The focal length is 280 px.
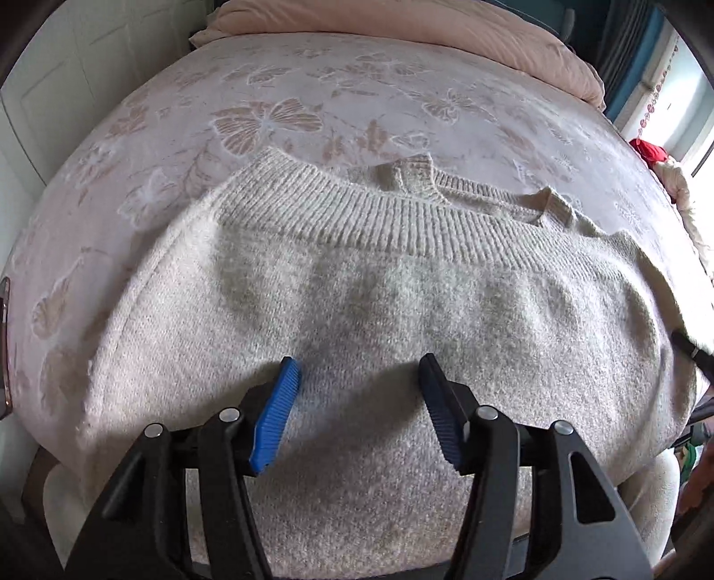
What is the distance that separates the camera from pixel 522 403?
10.3 centimetres

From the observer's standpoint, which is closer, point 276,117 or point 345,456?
point 345,456

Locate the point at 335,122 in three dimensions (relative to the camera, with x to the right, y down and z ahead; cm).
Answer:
(-2.3, -17.9, 25.2)

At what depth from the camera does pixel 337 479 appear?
0.087 m

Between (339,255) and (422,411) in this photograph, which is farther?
(339,255)

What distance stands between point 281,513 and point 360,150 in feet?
0.872

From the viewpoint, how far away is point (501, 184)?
227mm

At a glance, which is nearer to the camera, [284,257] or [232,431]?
[232,431]

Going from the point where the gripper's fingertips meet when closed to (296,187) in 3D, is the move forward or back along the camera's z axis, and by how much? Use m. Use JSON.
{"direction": "forward", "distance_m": 0.028}

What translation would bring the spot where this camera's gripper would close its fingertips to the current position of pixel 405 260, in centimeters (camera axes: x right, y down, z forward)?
(2.5, -5.0, 0.6)

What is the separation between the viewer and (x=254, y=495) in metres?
0.080

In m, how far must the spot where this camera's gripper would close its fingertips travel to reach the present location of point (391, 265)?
0.050

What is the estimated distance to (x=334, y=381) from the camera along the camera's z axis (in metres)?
0.108

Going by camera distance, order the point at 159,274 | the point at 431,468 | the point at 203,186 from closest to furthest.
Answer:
1. the point at 431,468
2. the point at 159,274
3. the point at 203,186

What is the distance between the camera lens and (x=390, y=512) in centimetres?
7.9

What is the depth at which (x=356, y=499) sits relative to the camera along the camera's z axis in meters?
0.082

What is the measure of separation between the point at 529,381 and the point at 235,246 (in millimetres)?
166

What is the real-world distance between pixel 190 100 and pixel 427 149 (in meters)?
0.345

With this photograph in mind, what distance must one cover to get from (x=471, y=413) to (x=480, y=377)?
0.139 ft

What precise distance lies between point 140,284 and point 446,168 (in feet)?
0.819

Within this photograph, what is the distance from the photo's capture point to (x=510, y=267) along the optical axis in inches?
5.57

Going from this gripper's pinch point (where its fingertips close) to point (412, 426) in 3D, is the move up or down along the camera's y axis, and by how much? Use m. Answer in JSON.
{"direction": "down", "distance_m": 0.019}

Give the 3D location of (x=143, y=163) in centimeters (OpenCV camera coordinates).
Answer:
(-23.0, -13.8, 20.5)

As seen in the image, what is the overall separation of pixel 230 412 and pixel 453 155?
0.275 meters

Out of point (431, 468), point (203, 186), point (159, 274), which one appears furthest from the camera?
point (203, 186)

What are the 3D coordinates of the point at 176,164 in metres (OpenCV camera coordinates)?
(-0.177, -0.124, 0.206)

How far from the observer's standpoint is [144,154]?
21.2 centimetres
